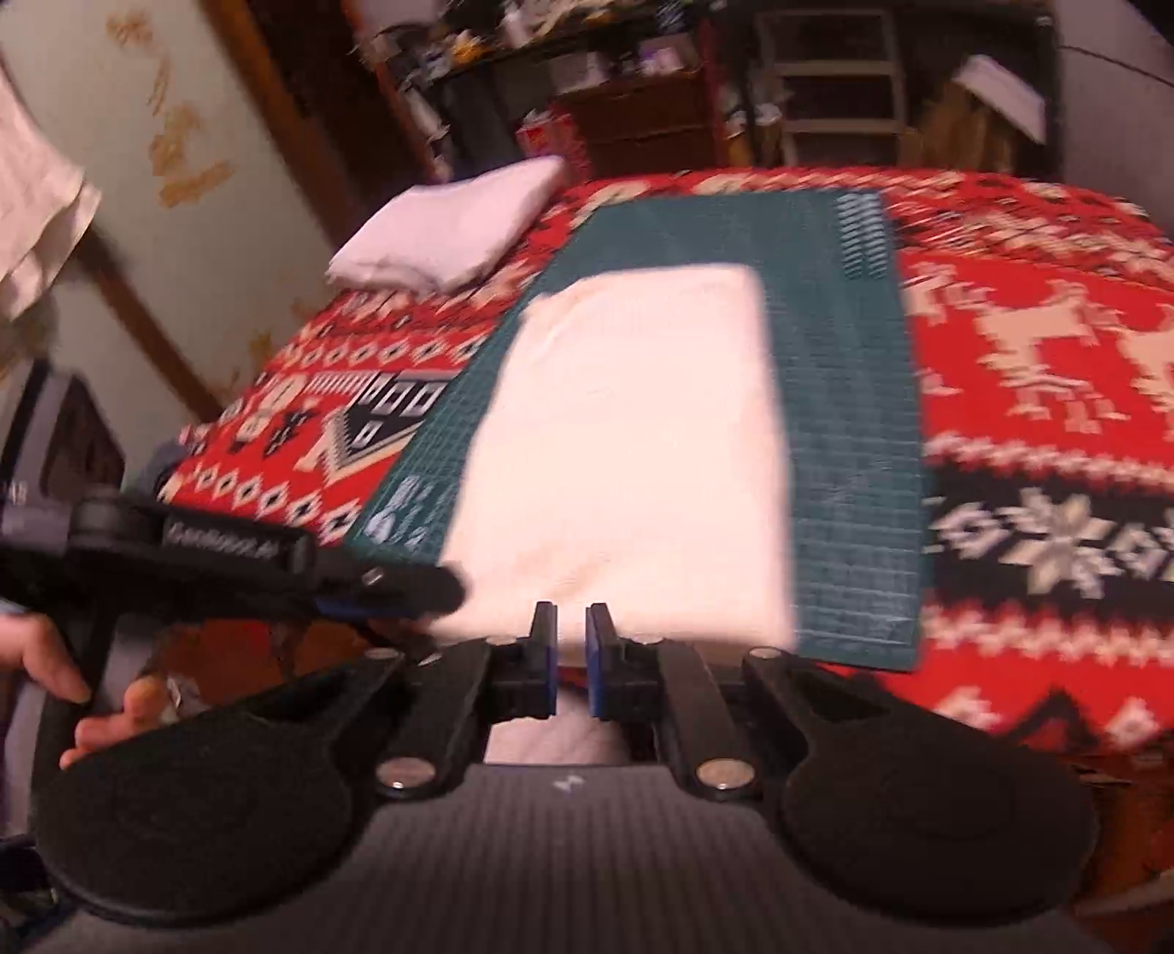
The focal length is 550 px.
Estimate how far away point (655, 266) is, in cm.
42.1
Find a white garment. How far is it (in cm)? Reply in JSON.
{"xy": [625, 478], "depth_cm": 22.1}
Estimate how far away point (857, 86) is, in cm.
124.8
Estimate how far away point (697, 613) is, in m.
0.17
